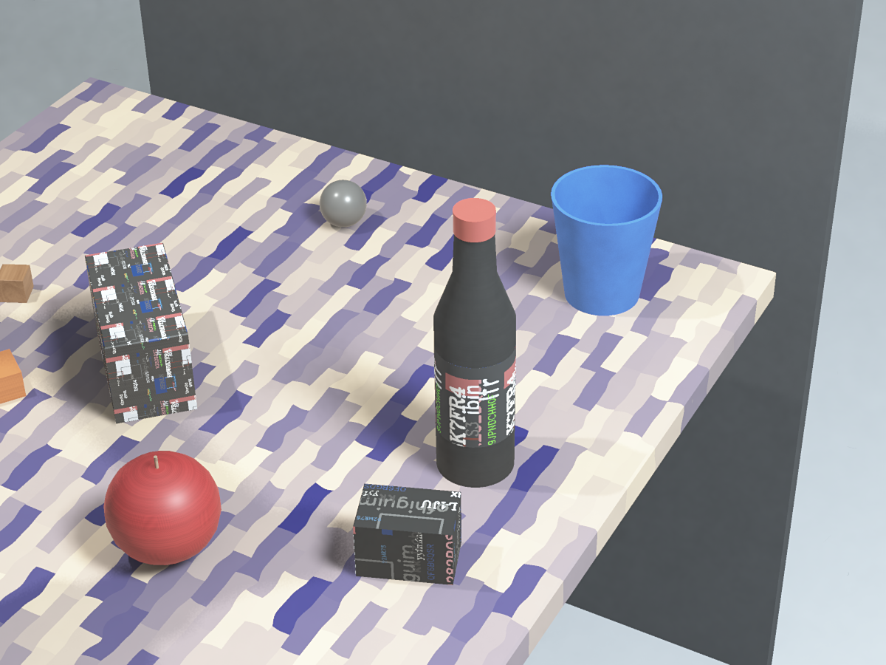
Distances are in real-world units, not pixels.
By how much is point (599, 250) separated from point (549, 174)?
31.7 centimetres

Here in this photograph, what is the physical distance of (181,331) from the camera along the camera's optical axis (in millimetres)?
1422

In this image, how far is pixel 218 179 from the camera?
173.6 centimetres

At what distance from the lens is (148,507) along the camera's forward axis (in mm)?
1278

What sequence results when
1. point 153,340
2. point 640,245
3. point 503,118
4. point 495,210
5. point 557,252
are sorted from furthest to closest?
1. point 503,118
2. point 557,252
3. point 640,245
4. point 153,340
5. point 495,210

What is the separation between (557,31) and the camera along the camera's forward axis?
1.71m

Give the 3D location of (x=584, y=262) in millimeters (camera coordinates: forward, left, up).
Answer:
(1520, -117, 58)

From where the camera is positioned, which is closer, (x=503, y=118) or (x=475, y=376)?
(x=475, y=376)

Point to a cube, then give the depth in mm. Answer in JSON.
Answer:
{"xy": [15, 283], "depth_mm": 1570}

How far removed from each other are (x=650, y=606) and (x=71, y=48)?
1.66 m

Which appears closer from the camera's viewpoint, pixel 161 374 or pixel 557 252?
pixel 161 374

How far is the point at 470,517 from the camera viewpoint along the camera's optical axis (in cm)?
136.2

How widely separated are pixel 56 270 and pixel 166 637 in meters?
0.47

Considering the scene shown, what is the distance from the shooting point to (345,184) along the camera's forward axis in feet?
5.41

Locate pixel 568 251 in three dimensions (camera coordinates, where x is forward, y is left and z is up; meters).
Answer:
(1.526, -0.104, 0.067)

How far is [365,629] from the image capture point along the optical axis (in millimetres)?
1274

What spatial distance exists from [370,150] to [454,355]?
2.071 ft

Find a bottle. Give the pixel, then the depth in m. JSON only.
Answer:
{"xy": [475, 357], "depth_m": 1.312}

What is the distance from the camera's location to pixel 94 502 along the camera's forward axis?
4.529 ft
